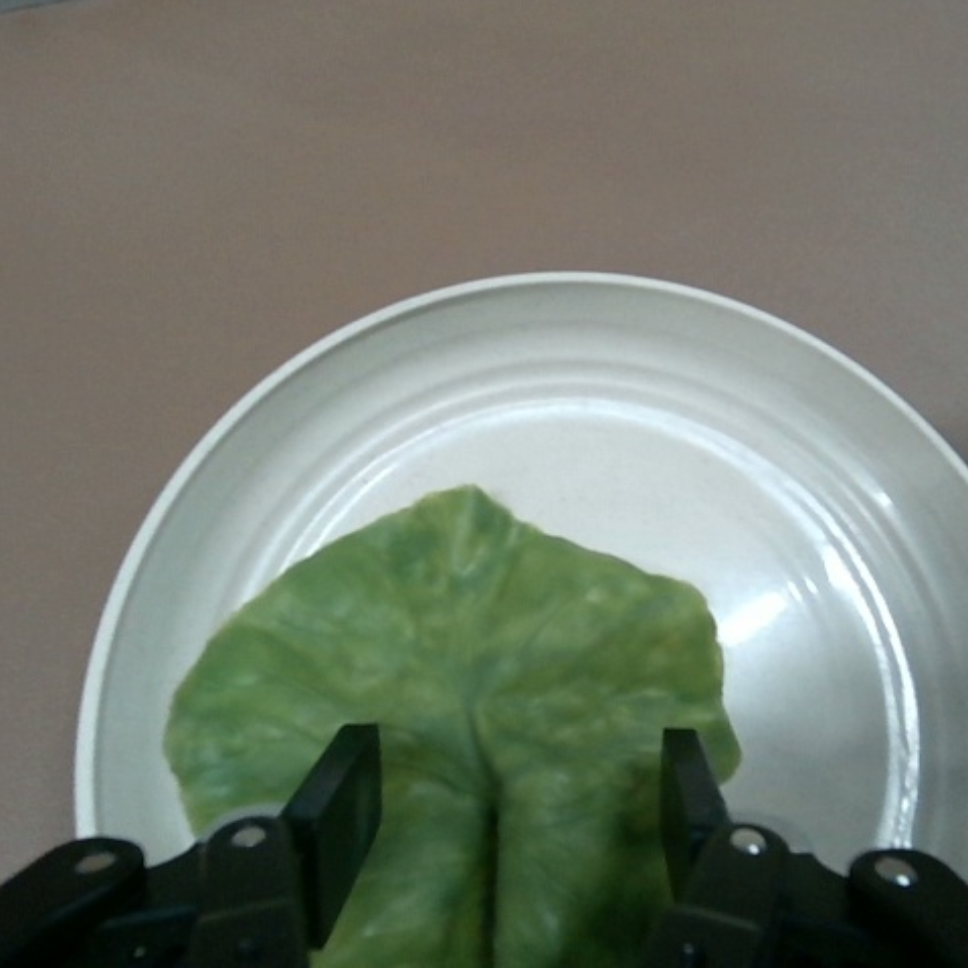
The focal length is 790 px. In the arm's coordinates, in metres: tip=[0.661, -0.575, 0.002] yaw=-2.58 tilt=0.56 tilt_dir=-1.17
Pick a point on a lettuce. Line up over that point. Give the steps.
Lettuce: pixel (518, 663)
Spot straight below the gripper: (518, 787)
Offset right in the picture ≈ -0.001 m
Offset up in the picture ≈ 0.022 m
Picture right, in the arm's axes = (cos(yaw), sin(yaw)) = (cos(-2.58), sin(-2.58)) = (-0.846, -0.533)
Picture up, in the arm's axes = (-sin(yaw), cos(yaw)) = (0.533, -0.846)
Move = offset right × picture right + offset up × picture up = -0.001 × (-0.846, -0.533) + 0.022 × (0.533, -0.846) = (0.013, -0.018) m
Target = tip + move = (0.661, -0.575) + (0.013, -0.018) = (0.674, -0.593) m
Length of the move = √(0.013² + (-0.018)²) = 0.022 m
Lined up before moving (within 0.02 m)? 0.022 ≥ 0.02, so no
